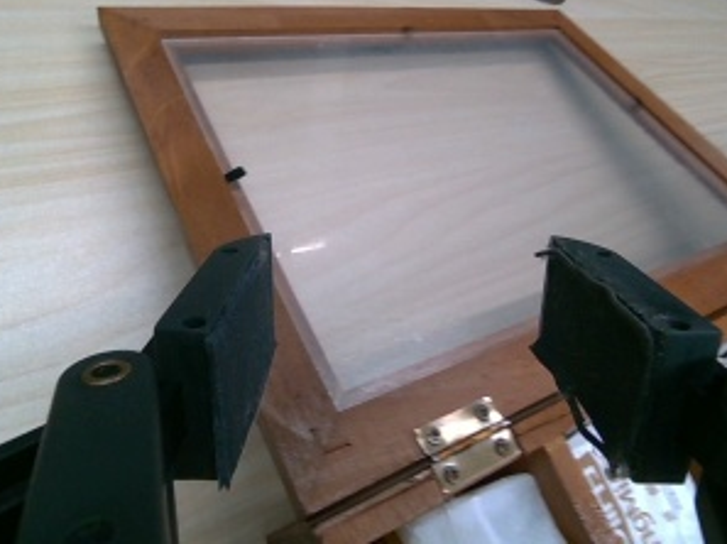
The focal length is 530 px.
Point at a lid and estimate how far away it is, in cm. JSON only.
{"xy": [417, 138], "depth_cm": 24.7}
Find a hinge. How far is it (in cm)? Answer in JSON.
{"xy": [466, 439], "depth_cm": 12.9}
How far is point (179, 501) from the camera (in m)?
0.144
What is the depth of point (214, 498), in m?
0.148
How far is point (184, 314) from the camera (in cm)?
7.5
